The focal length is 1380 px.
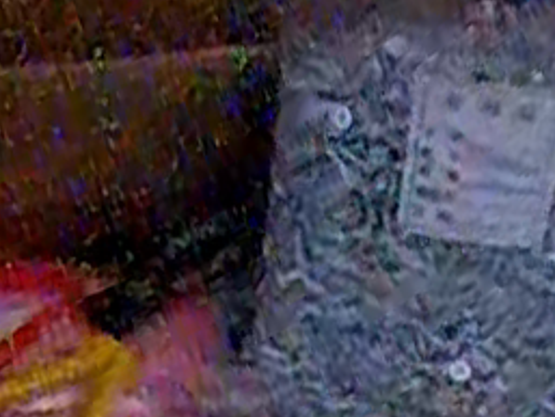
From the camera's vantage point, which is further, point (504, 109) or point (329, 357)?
point (329, 357)

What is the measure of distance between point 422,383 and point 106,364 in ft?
0.353

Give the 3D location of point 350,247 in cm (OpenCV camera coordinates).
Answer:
(2.3, 1.2, 44.1)

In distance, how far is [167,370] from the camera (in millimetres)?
458

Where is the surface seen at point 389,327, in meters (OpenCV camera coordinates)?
(0.036, 0.038, 0.443)

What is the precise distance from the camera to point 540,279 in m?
0.434

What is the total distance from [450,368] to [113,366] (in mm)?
114

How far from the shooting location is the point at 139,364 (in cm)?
46.2

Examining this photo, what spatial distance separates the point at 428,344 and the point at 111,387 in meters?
0.108

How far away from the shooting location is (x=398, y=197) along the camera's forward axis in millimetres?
426

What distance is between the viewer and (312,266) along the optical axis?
1.479ft

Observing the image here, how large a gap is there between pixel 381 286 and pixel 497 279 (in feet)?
0.119

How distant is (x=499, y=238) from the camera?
1.407ft

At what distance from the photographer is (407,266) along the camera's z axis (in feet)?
1.429

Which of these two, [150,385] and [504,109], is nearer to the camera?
[504,109]

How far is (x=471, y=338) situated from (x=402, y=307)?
24mm

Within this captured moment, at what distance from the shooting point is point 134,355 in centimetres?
46.9

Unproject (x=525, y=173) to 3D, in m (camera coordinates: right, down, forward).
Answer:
(0.075, -0.010, 0.418)

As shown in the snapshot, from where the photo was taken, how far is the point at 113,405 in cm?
45.7

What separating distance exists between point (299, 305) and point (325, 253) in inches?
0.78
